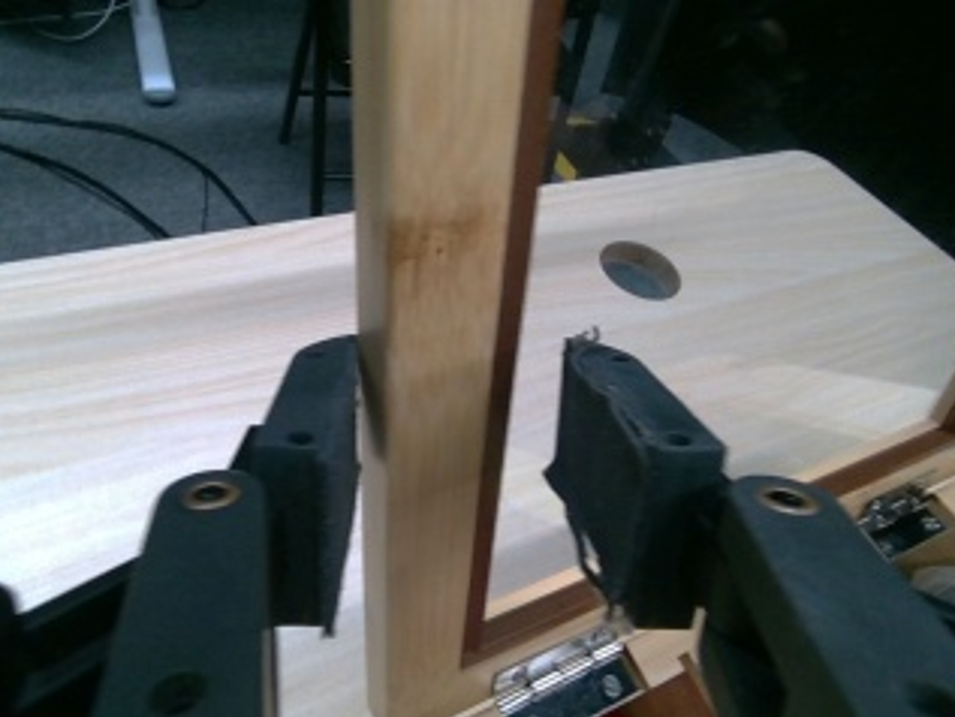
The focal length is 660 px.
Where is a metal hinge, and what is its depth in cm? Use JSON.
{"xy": [902, 522], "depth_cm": 21.3}
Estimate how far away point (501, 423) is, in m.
0.10
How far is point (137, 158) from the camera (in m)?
1.35
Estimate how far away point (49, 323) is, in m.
0.29
